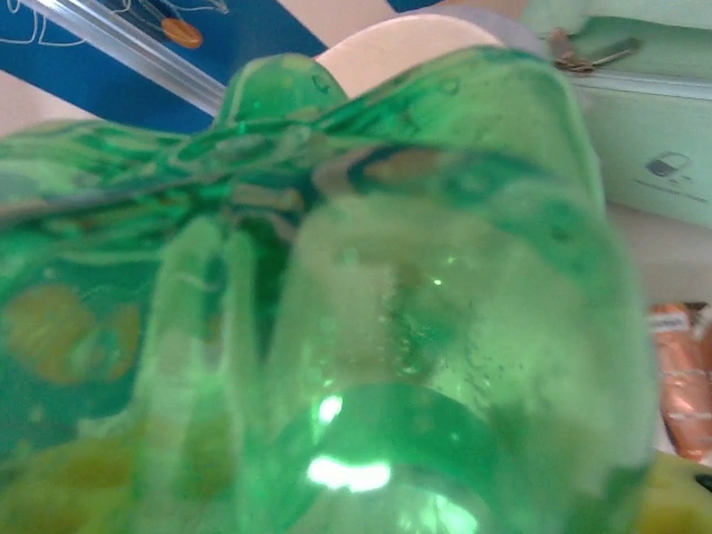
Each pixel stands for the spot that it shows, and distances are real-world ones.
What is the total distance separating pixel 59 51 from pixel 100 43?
0.193 ft

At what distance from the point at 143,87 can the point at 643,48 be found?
0.70m

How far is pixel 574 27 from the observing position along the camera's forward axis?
266 millimetres

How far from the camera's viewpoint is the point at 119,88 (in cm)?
67.9

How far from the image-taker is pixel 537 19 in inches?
11.62

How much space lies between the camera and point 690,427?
323mm

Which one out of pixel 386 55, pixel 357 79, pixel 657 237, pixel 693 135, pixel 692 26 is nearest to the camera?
pixel 692 26

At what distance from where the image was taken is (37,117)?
60.0 centimetres

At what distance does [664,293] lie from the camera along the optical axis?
0.40 meters

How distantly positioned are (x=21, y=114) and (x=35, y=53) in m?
0.09

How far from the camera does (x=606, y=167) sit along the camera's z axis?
1.172 ft

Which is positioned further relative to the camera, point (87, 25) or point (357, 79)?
point (87, 25)

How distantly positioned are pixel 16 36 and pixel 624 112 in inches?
28.55

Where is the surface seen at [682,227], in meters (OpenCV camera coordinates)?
(0.299, -0.036, 0.399)

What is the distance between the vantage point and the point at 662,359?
0.34 metres

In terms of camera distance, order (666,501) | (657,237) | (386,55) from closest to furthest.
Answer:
1. (666,501)
2. (386,55)
3. (657,237)

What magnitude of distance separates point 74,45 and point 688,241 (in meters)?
0.81

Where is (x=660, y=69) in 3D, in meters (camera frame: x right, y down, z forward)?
(0.163, -0.106, 0.233)

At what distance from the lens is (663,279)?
398 mm

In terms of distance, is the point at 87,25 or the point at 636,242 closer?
the point at 636,242

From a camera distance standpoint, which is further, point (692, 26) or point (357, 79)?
point (357, 79)

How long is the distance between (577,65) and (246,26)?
498 mm

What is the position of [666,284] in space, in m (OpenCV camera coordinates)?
(0.282, 0.016, 0.395)
